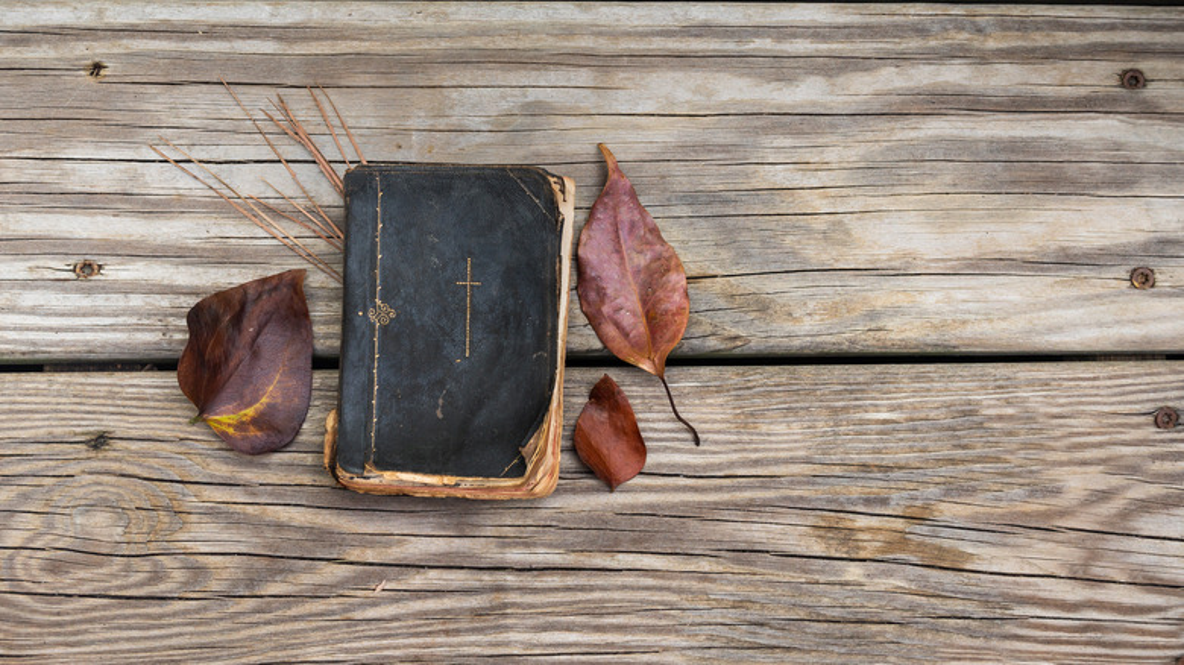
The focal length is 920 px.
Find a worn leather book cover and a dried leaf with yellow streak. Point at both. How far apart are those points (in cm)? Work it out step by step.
Worn leather book cover: at (453, 331), depth: about 34.8 cm
Dried leaf with yellow streak: at (251, 362), depth: about 35.3 cm
Offset across the image: about 7.9 cm
Depth offset = 35.3 - 34.8 = 0.5 cm
Total distance = sqrt(offset across the image^2 + depth offset^2) = sqrt(7.9^2 + 0.5^2) = 7.9 cm
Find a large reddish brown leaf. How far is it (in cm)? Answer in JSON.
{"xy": [632, 281], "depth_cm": 36.5}
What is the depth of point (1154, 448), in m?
0.38
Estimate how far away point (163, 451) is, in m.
0.37
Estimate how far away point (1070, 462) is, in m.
0.38
